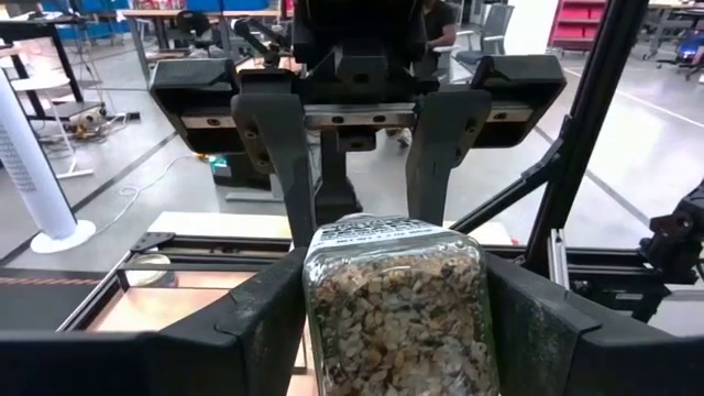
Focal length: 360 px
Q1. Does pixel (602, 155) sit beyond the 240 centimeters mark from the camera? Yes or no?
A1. yes

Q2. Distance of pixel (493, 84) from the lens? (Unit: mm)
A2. roughly 158 millimeters

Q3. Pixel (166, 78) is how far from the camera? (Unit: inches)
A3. roughly 5.8 inches

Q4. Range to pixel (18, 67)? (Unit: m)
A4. roughly 3.581 meters

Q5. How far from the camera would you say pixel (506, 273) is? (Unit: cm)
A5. roughly 8.4 centimeters

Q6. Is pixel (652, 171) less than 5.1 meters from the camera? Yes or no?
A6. yes

